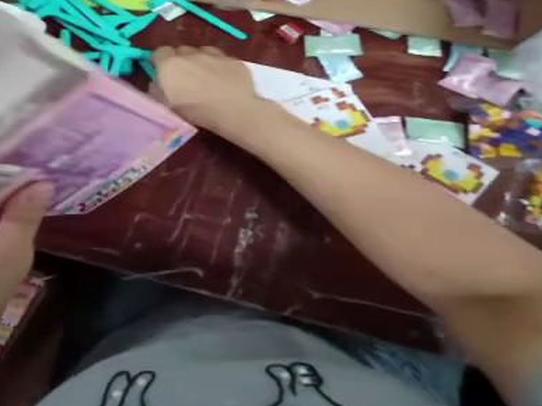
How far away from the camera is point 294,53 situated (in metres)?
0.440

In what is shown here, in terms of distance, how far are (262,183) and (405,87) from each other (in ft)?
0.639

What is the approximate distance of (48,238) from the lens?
397 mm

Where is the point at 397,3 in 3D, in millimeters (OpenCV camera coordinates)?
(138, -272, 450)

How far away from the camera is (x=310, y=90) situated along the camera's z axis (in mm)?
433

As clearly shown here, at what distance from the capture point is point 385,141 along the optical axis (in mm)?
448

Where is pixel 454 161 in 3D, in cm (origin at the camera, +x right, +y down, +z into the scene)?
(16.6, -5.6, 46.3)

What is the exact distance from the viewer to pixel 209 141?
1.378 feet

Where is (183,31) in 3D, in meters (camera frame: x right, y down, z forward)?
(-0.085, -0.234, 0.424)

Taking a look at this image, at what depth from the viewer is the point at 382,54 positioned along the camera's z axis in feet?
1.503

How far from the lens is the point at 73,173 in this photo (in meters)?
0.267

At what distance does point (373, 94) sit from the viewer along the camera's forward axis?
0.456 metres

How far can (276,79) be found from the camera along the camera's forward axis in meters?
0.429
